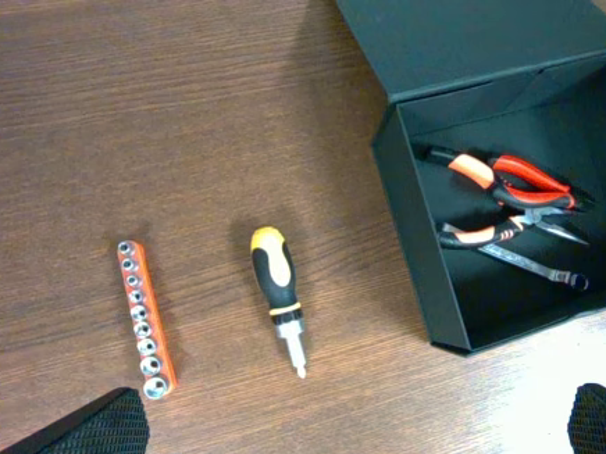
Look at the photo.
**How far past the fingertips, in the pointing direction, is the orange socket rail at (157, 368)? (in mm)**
186 millimetres

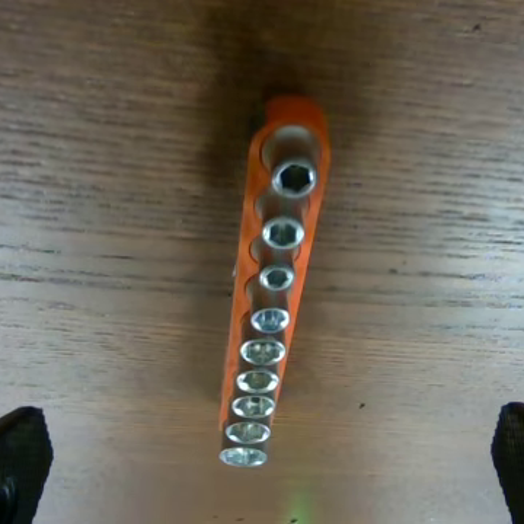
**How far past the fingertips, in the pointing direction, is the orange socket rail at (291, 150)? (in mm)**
15 millimetres

